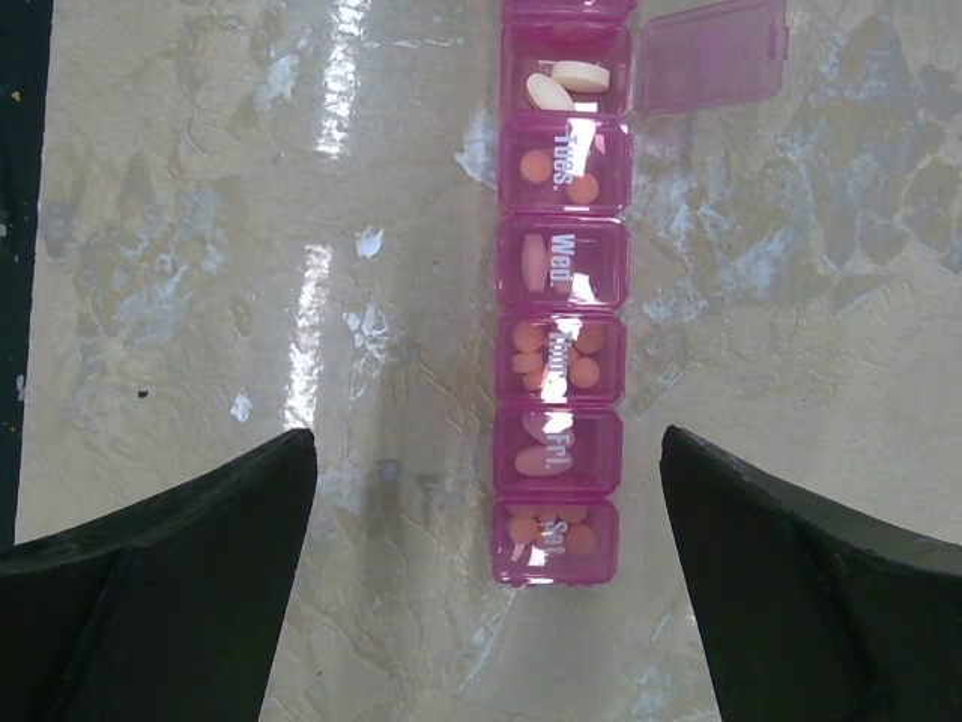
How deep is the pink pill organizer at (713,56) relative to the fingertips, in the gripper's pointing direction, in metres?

About 0.089 m.

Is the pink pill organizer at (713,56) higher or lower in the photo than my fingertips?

Higher.

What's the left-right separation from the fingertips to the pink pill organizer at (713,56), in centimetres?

Right: 6.2 cm.

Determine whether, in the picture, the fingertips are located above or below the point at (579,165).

Below.

